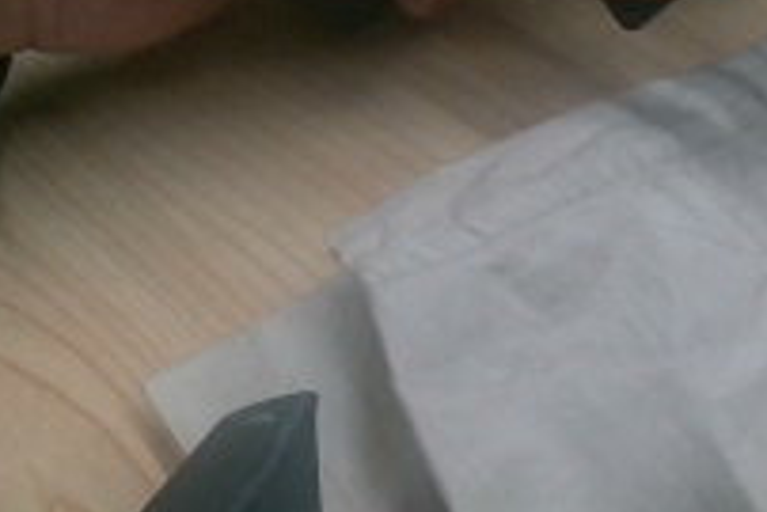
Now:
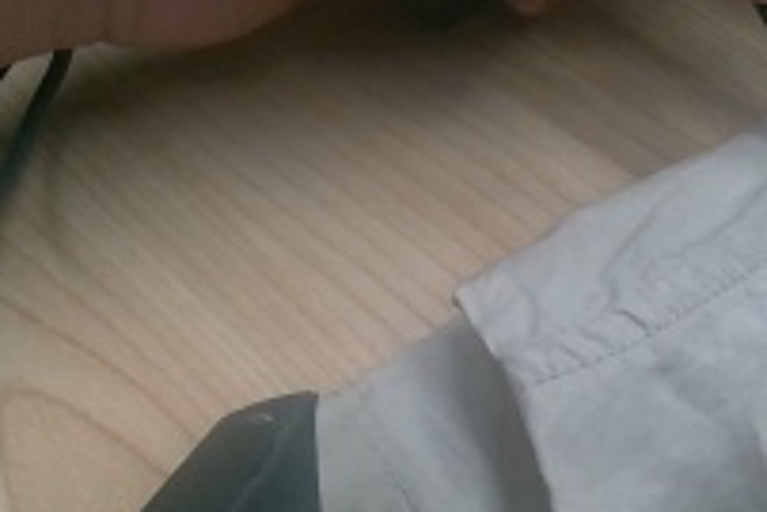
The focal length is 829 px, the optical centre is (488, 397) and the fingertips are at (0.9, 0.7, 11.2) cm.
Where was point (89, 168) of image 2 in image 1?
[29, 164]
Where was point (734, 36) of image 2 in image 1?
[614, 31]
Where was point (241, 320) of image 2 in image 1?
[157, 285]
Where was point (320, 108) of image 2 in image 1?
[237, 106]
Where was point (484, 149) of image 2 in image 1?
[380, 135]
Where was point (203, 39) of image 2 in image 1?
[124, 46]
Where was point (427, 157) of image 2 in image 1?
[330, 144]
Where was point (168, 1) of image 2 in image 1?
[85, 11]
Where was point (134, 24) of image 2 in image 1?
[57, 32]
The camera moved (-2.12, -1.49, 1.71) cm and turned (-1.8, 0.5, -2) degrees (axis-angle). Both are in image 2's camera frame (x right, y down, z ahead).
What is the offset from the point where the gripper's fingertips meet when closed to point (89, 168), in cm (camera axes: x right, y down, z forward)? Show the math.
Match in image 1: (29, 164)
Lens distortion: small
Corrected for the turn = (29, 164) rotated by (1.8, -0.5, 2) degrees = (24, 118)
Disparity in x = 24 - 89 = -65 px
Pixels from centre = 24 - 488 = -464 px
Depth = (focal length × move right - pixels from centre × move ahead) / disparity = (829 × (-2.12) - (-464) × 1.71) / (-65) = (-1757.48 - (-793.44)) / (-65) = -964.04 / (-65) = 14.8 cm
Right of the camera = (x - centre x) × depth / focal length = (89 - 488) × 14.8 / 829 = -7.1 cm
Down from the camera = (y - centre y) × depth / focal length = (168 - 397) × 14.8 / 829 = -4.1 cm
From the fingertips = (right, down, depth) - fingertips = (-7.1, -4.1, 14.8) - (0.9, 0.7, 11.2) = (-8.0, -4.8, 3.6) cm
Is that point where the fingertips would close? no
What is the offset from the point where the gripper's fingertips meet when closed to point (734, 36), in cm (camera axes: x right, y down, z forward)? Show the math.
Match in image 1: (614, 31)
Lens distortion: small
Corrected for the turn = (614, 31) rotated by (1.8, -0.5, 2) degrees = (622, 5)
Disparity in x = 622 - 734 = -112 px
Pixels from centre = 622 - 488 = 134 px
Depth = (focal length × move right - pixels from centre × move ahead) / disparity = (829 × (-2.12) - 134 × 1.71) / (-112) = (-1757.48 - 229.14) / (-112) = -1986.62 / (-112) = 17.7 cm
Right of the camera = (x - centre x) × depth / focal length = (734 - 488) × 17.7 / 829 = 5.3 cm
Down from the camera = (y - centre y) × depth / focal length = (36 - 397) × 17.7 / 829 = -7.7 cm
From the fingertips = (right, down, depth) - fingertips = (5.3, -7.7, 17.7) - (0.9, 0.7, 11.2) = (4.4, -8.4, 6.5) cm
Is that point where the fingertips would close? no
